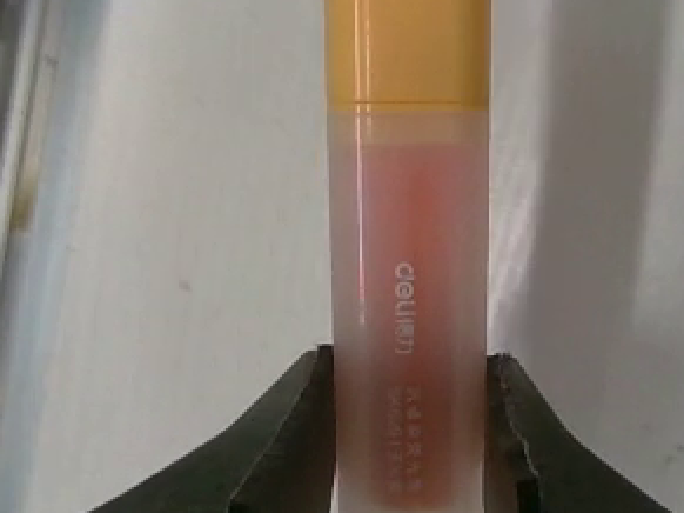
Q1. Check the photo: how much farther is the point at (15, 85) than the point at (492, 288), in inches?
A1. 2.3

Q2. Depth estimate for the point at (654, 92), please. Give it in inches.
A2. 6.9

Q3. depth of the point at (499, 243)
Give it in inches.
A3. 7.5

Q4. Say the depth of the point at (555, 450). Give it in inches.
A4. 3.9

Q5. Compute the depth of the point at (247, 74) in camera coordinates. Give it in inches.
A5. 8.5

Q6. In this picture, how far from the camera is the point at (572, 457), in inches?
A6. 3.8

